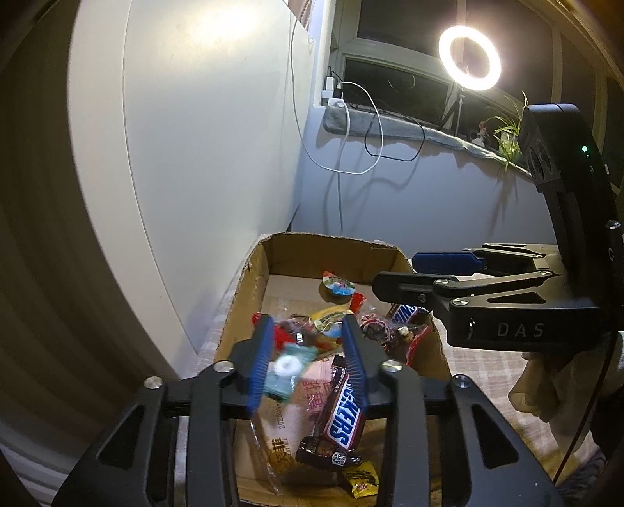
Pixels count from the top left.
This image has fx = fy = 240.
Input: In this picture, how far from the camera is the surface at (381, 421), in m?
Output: About 0.142 metres.
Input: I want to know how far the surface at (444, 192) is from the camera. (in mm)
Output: Estimated at 664 millimetres.
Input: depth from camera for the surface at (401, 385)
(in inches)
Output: Roughly 2.5 inches from the viewpoint.
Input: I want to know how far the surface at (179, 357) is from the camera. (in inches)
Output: The camera is 7.0 inches from the surface at (179, 357).
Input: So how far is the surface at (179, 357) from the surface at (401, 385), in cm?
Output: Approximately 18.8 centimetres.
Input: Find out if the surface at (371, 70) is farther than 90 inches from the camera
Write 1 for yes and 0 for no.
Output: 0
